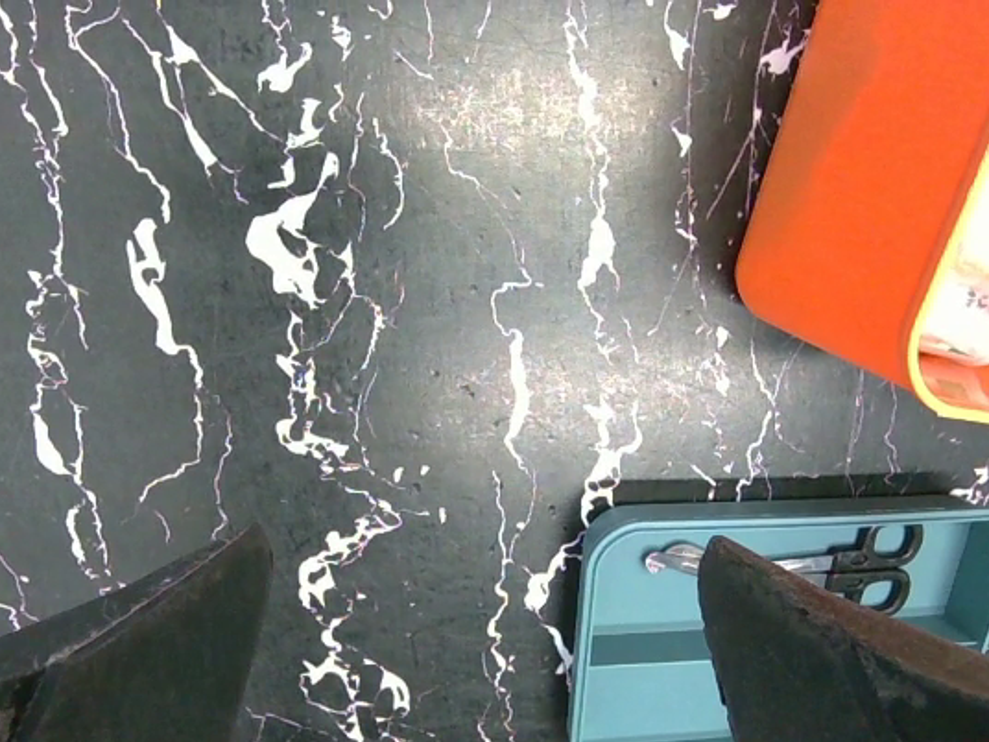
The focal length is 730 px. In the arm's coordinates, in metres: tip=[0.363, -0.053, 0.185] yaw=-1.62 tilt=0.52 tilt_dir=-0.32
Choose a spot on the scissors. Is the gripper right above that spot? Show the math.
Scissors: at (860, 567)
Spot straight below the gripper: (427, 348)
Gap right in the image: about 0.215 m
Gap up in the image: about -0.118 m
Image right, in the arm's axes = (cos(yaw), sin(yaw)) = (cos(-1.62), sin(-1.62)) = (-0.049, -0.999)
Image up, in the arm's axes = (-sin(yaw), cos(yaw)) = (0.999, -0.049)
Move = gap right * image right + gap up * image up = 0.215 * (-0.049, -0.999) + (-0.118) * (0.999, -0.049) = (-0.128, -0.209) m
New position = tip + move = (0.363, -0.053) + (-0.128, -0.209) = (0.235, -0.262) m
Distance to move = sqrt((-0.128)^2 + (-0.209)^2) = 0.245 m
Lined up (within 0.02 m)? 0.245 >= 0.02, so no
